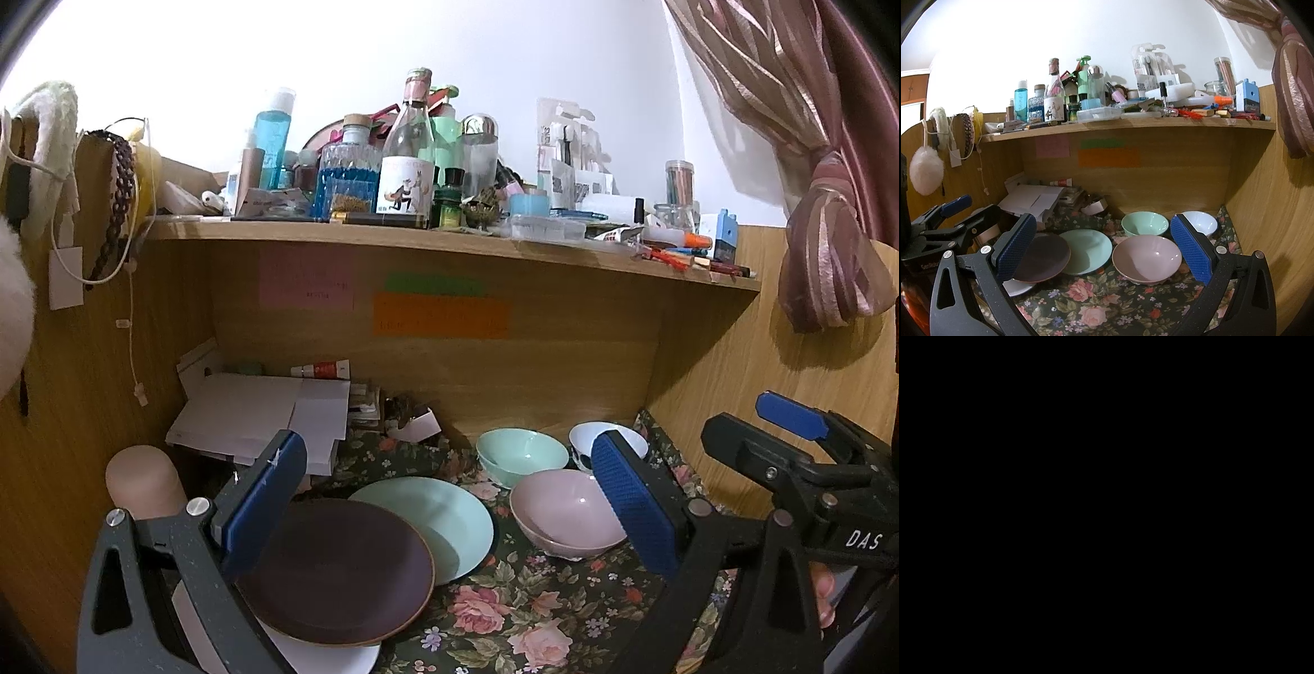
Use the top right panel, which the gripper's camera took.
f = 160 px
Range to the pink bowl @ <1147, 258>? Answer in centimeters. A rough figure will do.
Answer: About 34 centimeters from the camera.
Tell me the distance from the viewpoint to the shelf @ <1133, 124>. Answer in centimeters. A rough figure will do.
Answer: Somewhere near 25 centimeters.
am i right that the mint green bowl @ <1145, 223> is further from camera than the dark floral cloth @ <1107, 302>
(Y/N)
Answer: Y.
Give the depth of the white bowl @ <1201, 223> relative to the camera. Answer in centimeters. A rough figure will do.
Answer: Somewhere near 43 centimeters.
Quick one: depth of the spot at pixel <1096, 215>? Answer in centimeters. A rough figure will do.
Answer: Depth: 49 centimeters.
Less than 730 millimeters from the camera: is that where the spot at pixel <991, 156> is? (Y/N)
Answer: Y.
